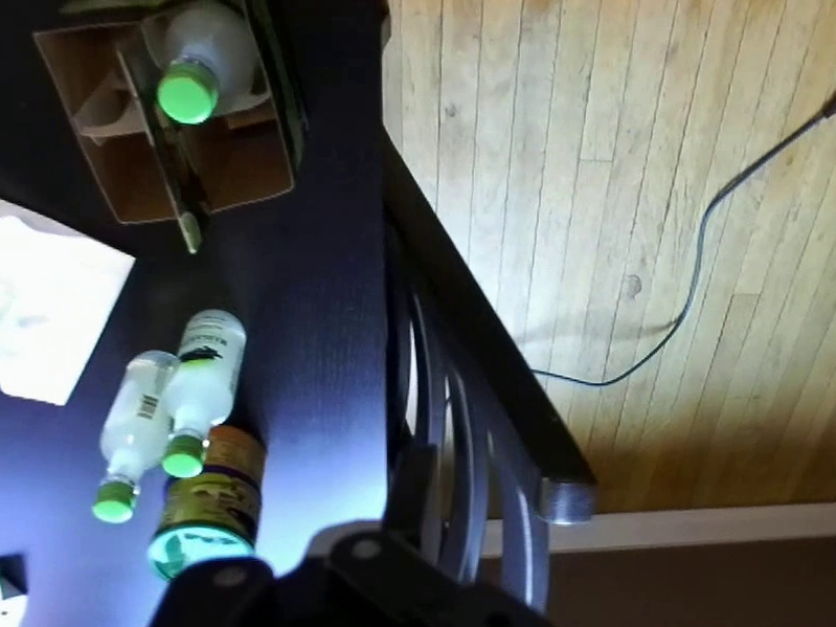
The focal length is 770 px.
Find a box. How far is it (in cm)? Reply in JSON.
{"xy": [245, 148], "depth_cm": 49.5}
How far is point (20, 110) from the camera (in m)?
0.532
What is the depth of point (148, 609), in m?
0.873
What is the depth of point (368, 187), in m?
0.602
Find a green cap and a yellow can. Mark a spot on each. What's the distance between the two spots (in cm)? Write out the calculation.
Green cap: at (189, 87), depth ≈ 37.8 cm
Yellow can: at (212, 500), depth ≈ 64.8 cm
Difference in the image plane ≈ 26.2 cm
Depth difference = 64.8 − 37.8 = 27.0 cm
Straight-line distance = √(difference in the image plane² + depth difference²) = √(26.2² + 27.0²) = 37.6 cm
